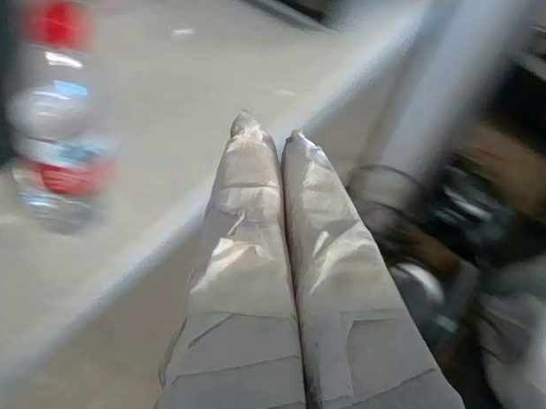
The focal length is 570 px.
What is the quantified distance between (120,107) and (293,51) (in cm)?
24.8

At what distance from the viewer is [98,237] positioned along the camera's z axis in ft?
1.526

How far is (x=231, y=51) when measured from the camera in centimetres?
66.7

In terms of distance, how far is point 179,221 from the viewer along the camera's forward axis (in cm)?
49.7

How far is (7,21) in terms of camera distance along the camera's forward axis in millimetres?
388

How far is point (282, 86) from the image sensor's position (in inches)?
25.71

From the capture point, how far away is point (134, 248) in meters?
0.469

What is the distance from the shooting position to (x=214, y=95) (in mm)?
610

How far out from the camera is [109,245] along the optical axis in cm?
46.5

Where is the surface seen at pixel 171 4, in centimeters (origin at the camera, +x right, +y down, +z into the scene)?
(-12.8, -24.9, 69.0)

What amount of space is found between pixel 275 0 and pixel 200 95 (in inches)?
7.11

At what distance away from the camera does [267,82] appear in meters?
0.649

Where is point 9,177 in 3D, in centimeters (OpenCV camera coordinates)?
(-23.1, -2.4, 47.8)

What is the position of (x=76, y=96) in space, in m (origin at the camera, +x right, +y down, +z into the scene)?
(-0.129, -0.071, 0.359)
